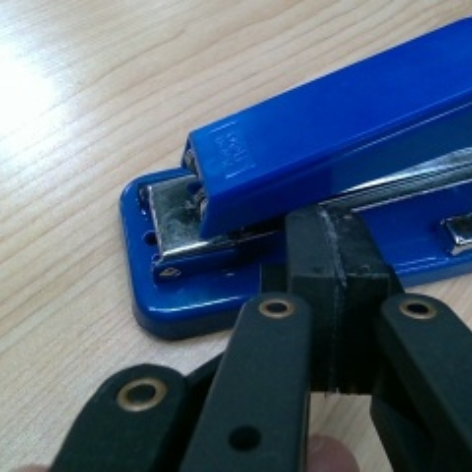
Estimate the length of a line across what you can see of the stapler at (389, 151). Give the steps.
Physical size ≈ 6.1 cm
Endpoints: (365, 59), (424, 282)
Apparent size = √((424 − 365)² + (282 − 59)²) = 231 px
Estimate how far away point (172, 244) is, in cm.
10.3
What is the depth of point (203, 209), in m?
0.096
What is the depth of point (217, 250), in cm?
10.4
